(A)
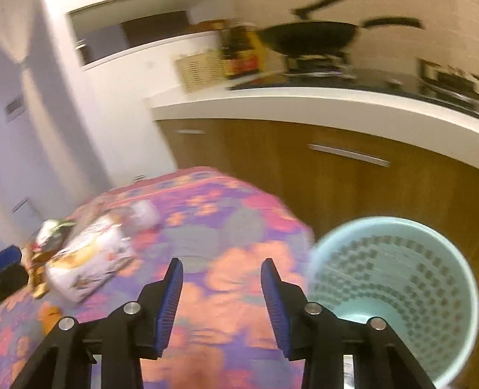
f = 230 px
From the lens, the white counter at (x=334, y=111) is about 32.3 centimetres away.
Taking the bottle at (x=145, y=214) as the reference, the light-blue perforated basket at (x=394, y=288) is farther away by 4.4 centimetres.
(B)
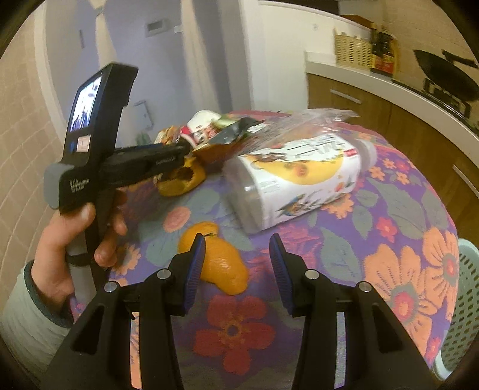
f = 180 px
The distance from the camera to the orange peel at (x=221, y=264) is 13.7 centimetres.
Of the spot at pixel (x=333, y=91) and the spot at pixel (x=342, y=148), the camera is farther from the spot at pixel (x=333, y=91).
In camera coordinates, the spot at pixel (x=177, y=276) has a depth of 7.9 centimetres.
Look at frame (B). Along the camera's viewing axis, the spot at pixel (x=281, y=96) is 64.4 centimetres out.
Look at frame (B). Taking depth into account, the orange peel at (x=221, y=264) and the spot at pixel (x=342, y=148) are 15.2 centimetres apart.
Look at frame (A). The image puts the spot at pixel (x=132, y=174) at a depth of 78.3 centimetres.
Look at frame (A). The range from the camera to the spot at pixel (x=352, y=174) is 37.7 centimetres.
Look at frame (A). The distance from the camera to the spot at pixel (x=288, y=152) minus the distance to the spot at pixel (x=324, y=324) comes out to 39.8 centimetres.
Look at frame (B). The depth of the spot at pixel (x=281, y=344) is 9.9 centimetres.
